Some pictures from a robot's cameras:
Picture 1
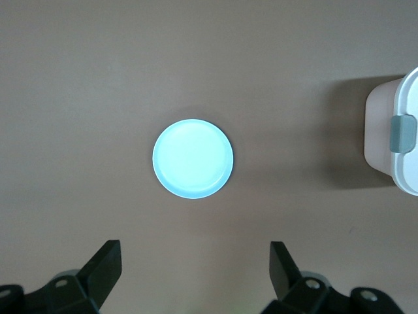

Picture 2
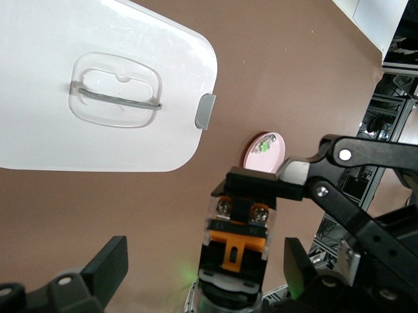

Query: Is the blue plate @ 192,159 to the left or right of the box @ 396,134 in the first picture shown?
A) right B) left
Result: B) left
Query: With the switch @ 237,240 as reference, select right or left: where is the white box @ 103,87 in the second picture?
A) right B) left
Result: B) left
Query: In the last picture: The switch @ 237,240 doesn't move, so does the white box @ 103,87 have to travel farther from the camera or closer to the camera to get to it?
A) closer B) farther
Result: A) closer
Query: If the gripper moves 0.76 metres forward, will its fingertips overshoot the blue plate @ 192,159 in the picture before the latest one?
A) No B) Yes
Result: B) Yes
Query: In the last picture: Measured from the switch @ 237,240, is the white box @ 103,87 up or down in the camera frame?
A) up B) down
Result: A) up
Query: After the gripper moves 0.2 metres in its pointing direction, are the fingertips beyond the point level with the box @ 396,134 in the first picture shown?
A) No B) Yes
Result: A) No
